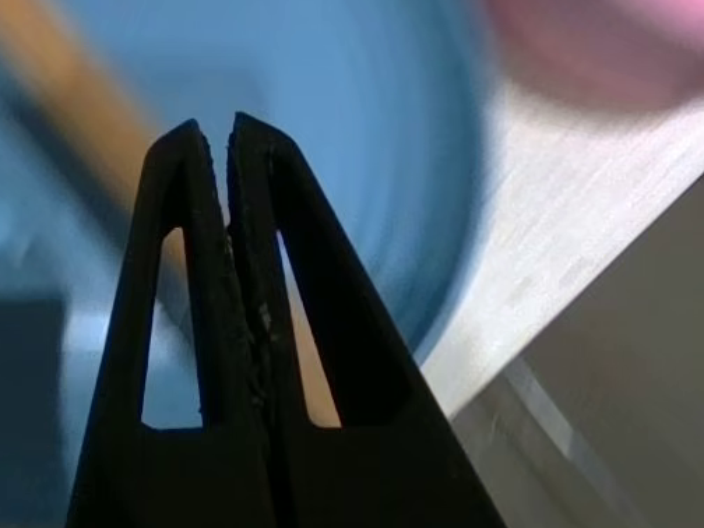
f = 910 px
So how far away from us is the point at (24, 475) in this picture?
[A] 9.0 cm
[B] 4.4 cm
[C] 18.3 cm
C
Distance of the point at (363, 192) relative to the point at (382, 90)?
2.8 cm.
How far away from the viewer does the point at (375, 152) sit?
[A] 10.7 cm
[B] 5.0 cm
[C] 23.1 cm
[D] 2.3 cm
C
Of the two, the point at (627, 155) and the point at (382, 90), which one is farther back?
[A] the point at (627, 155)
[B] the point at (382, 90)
A
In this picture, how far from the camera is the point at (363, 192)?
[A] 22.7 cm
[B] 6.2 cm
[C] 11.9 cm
A
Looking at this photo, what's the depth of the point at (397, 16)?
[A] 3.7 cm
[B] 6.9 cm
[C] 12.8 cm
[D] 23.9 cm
D
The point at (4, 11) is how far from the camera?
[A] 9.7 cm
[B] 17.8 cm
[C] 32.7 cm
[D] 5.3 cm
B
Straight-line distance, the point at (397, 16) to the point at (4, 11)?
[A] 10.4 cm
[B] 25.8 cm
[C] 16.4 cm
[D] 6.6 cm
A
